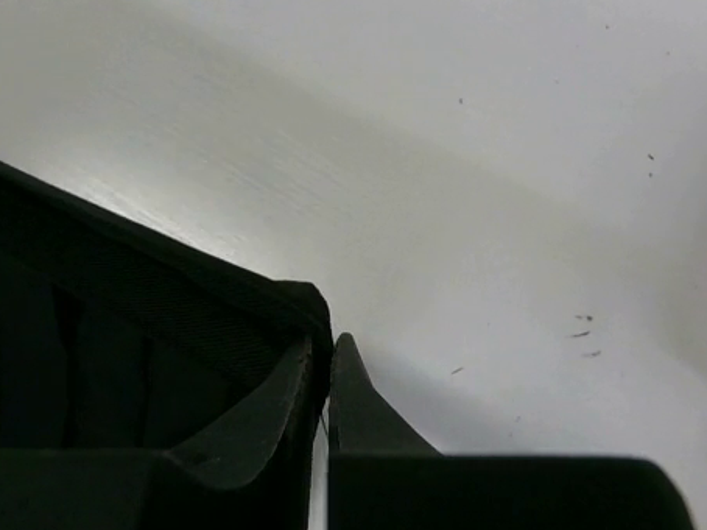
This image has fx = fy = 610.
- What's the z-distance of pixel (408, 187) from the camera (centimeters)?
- Pixel (408, 187) sits about 39.3 cm away.
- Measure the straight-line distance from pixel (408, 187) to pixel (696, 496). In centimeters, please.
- I'd say 25.8 cm.
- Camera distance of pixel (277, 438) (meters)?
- Its depth is about 0.084 m.
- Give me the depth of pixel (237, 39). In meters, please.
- 0.408 m from the camera.
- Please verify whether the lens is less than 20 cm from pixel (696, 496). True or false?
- false
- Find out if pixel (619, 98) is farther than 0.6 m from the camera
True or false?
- false
